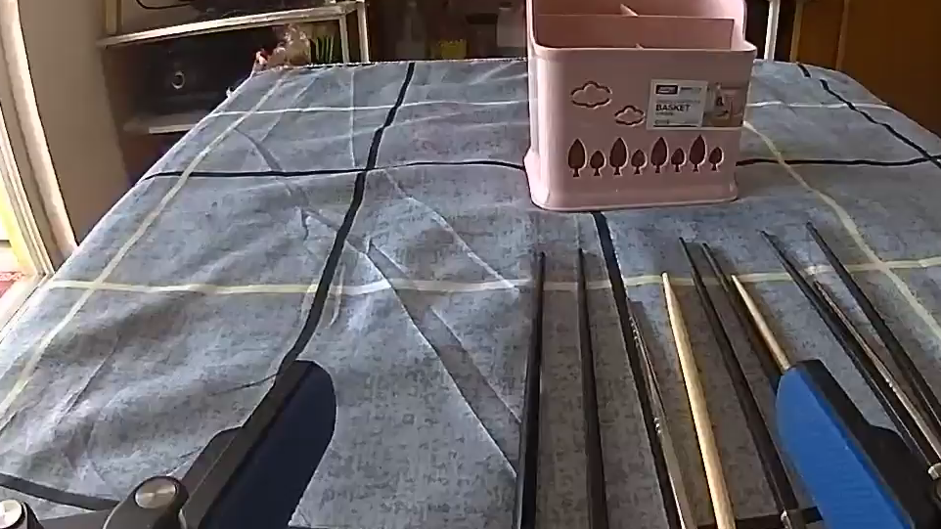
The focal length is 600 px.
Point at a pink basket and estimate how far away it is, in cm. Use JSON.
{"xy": [639, 73], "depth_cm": 36.5}
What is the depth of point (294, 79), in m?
0.660
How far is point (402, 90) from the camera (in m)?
0.621
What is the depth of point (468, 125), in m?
0.514
